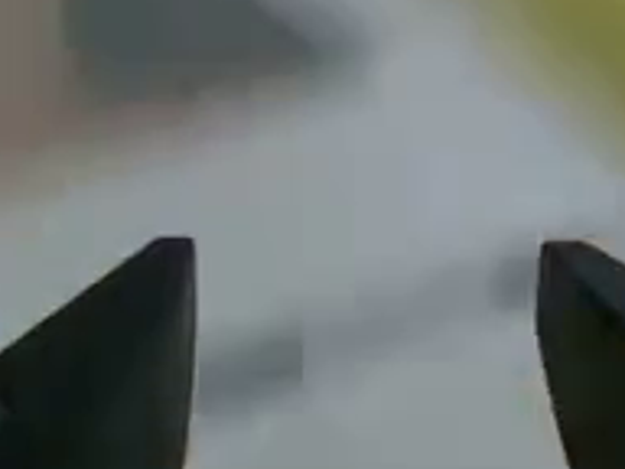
Where along the depth axis is point <369, 83>, counting from the camera? [mm]
Answer:
I'd estimate 224mm.
What's the 3D distance point <21, 271> to point <418, 109>? [mm]
Answer:
Around 87mm, point to point.
Am I right that point <157, 412> is closer to the camera than point <519, 216>, or not?
Answer:
Yep
Tell me how far into the scene point <418, 109> sits, measured from the camera. [mm]
Answer:
About 221mm.
